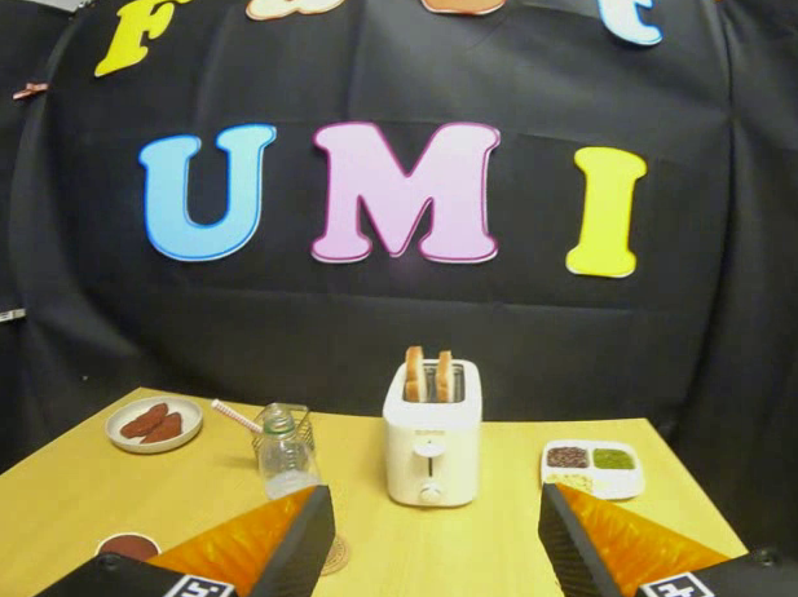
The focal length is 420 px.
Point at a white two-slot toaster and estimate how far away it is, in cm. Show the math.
Position in the image: (433, 430)
Opposite edges: (387, 432), (480, 432)
Span in the image = 480 - 387 = 93 px
Actual span ≈ 10.9 cm
Distance = focal length · actual span / span in the image = 420 · 10.9 / 93 = 49.2 cm
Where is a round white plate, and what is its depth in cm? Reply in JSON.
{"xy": [186, 408], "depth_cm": 70.8}
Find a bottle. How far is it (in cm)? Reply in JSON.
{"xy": [283, 450], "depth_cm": 54.4}
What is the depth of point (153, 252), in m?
0.764
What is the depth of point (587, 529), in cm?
10.5
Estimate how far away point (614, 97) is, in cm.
71.7
